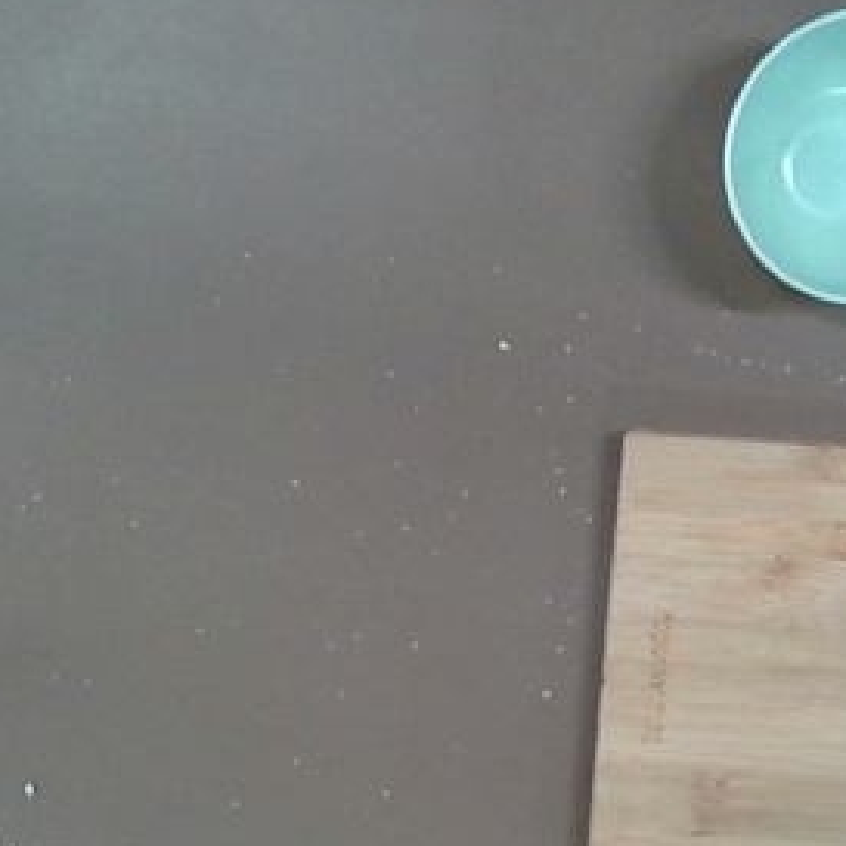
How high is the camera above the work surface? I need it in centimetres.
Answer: 58.1
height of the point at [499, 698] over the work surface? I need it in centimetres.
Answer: 0.0
